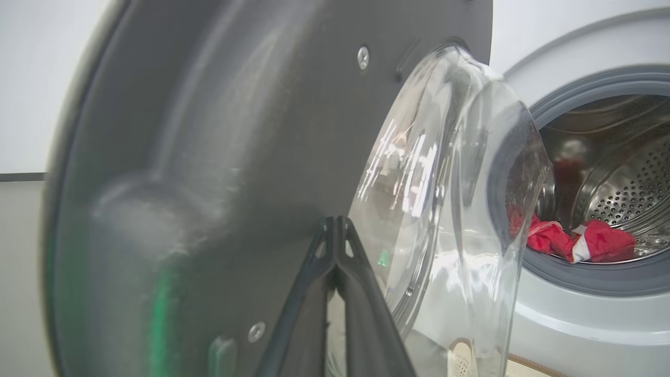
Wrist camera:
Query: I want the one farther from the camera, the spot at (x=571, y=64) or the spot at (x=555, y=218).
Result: spot at (x=555, y=218)
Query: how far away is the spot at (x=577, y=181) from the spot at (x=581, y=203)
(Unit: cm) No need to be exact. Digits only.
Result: 6
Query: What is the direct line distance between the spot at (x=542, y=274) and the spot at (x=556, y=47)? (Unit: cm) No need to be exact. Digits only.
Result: 37
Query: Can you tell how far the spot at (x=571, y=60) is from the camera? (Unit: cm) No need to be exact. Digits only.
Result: 33
